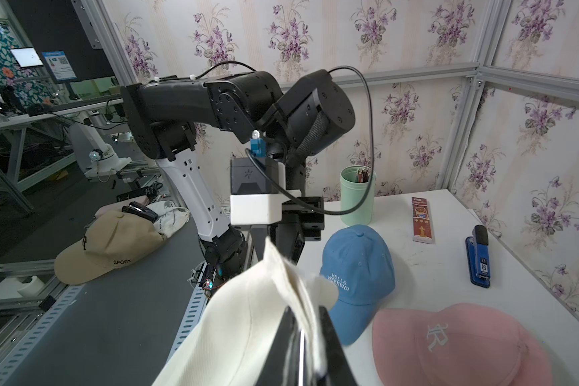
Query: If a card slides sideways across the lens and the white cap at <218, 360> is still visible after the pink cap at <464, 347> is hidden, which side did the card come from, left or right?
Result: right
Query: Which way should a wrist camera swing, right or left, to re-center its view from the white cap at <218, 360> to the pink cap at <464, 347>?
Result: right
